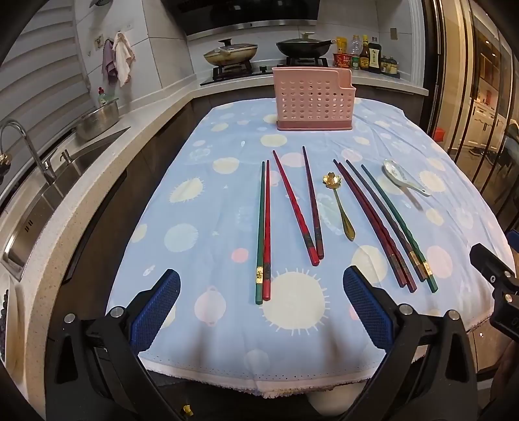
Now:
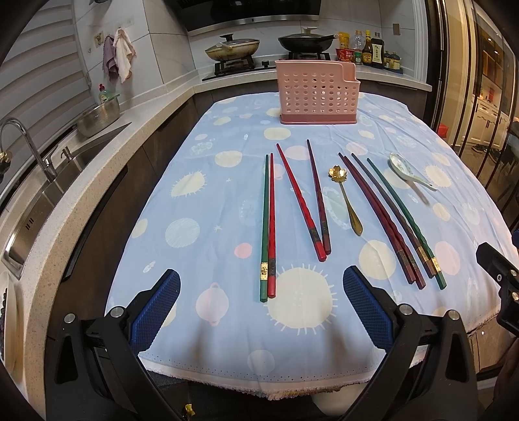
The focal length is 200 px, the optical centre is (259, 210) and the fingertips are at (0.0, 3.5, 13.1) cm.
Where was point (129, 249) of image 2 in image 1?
[129, 253]
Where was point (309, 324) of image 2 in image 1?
[303, 325]
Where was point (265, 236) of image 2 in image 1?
[261, 241]
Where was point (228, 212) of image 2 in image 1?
[225, 217]
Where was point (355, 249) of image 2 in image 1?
[348, 254]
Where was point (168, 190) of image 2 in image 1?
[167, 195]
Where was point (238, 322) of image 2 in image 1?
[234, 323]
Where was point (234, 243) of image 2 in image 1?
[231, 248]
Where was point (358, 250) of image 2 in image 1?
[350, 255]
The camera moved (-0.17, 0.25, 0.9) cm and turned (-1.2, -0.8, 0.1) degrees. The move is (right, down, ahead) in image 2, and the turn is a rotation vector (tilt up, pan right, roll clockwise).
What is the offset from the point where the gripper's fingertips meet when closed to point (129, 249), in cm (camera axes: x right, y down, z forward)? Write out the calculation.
In image 1: (129, 253)
Lens distortion: too large to triangulate
Depth by eye: about 23.1 cm
Right of the camera: about -18.1 cm
Down from the camera: about 5.4 cm
From the fingertips = (right, down, depth) - fingertips = (-18.1, 5.4, 23.1) - (0.0, 3.5, 13.1) = (-18.1, 1.9, 10.0) cm
Between the fingers? no
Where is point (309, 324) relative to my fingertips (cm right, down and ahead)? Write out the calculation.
In image 1: (303, 325)
Lens distortion: too large to triangulate
Depth by eye: about 15.0 cm
Right of the camera: about 4.3 cm
Down from the camera: about 9.9 cm
From the fingertips = (right, down, depth) - fingertips = (4.3, 9.9, 15.0) - (0.0, 3.5, 13.1) = (4.3, 6.4, 1.9) cm
Between the fingers? no
